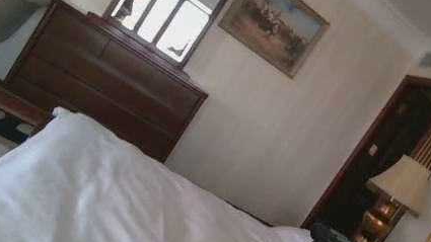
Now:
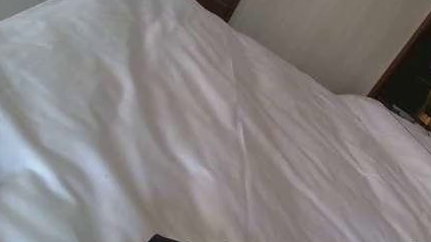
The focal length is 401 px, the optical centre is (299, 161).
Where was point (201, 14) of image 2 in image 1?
[138, 164]
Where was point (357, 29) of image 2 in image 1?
[297, 154]
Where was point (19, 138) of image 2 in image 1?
out of view
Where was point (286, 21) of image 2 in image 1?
[229, 147]
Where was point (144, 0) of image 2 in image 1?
[82, 159]
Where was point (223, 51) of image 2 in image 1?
[155, 205]
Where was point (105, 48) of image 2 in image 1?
[32, 227]
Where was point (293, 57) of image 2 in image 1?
[236, 179]
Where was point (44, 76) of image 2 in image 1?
out of view
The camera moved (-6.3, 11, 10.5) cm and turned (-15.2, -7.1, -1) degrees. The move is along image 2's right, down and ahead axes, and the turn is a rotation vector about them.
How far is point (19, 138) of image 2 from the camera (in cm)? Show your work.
Match in image 1: out of view, so can't triangulate
Estimated depth ≈ 40.6 cm
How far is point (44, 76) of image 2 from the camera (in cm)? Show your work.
Match in image 1: out of view, so can't triangulate
Estimated depth ≈ 51.9 cm
